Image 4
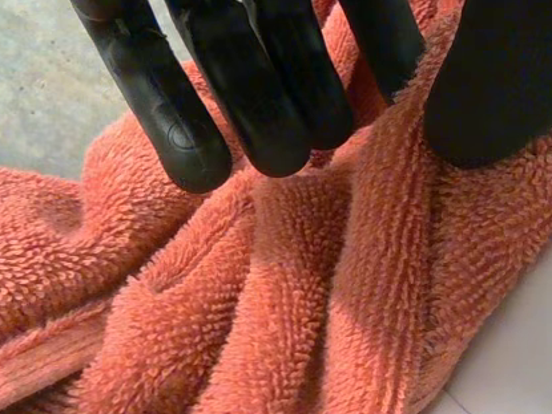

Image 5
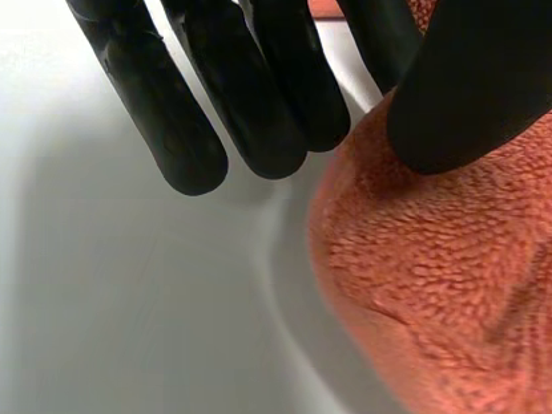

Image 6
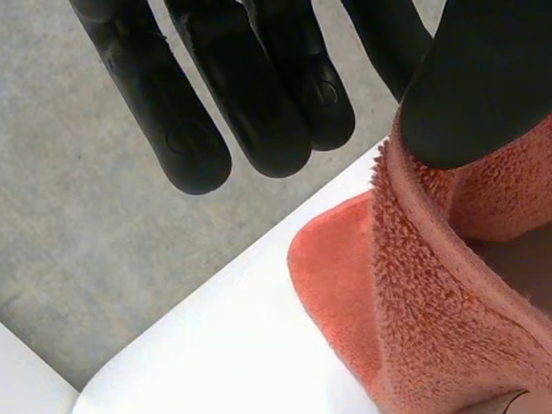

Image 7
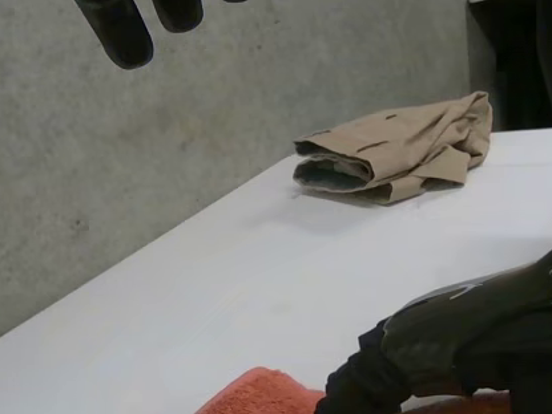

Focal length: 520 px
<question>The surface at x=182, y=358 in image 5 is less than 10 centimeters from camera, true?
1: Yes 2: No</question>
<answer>2: No</answer>
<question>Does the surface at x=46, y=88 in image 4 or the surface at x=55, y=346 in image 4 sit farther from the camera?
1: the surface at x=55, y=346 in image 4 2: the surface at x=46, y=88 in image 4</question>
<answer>2: the surface at x=46, y=88 in image 4</answer>
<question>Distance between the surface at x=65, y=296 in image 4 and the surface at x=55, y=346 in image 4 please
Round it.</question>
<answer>1 centimeter</answer>
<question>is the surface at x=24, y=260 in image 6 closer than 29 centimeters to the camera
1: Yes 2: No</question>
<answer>2: No</answer>
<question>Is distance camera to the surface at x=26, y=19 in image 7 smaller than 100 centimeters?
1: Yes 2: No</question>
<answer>1: Yes</answer>
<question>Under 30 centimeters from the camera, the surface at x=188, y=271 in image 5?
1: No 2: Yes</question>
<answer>2: Yes</answer>
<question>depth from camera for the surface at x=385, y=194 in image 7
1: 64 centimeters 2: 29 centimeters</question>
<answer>1: 64 centimeters</answer>
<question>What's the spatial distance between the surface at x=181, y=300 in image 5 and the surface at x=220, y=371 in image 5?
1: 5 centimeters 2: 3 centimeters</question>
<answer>2: 3 centimeters</answer>
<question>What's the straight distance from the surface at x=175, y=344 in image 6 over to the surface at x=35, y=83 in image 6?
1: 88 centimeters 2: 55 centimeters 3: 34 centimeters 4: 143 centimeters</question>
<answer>3: 34 centimeters</answer>
